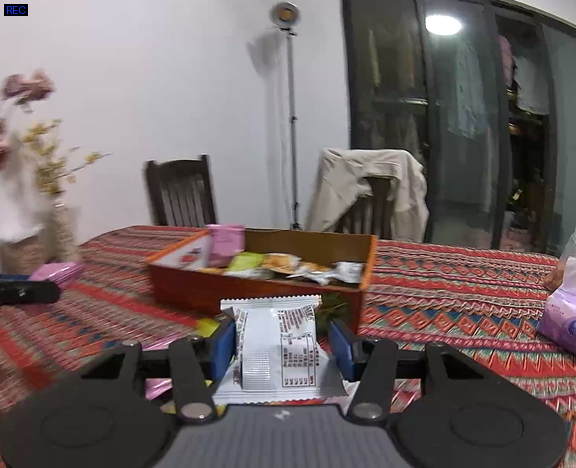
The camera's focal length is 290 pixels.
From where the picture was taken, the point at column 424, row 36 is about 1567 millimetres away.
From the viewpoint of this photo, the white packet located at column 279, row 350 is 118 millimetres away.
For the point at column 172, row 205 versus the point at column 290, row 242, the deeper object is the point at column 172, row 205.
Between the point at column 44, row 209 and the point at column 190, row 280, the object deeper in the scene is the point at column 44, row 209.
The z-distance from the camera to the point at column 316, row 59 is 1785 millimetres.
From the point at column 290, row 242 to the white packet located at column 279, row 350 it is 444 millimetres.
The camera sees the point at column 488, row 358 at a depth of 261 millimetres.
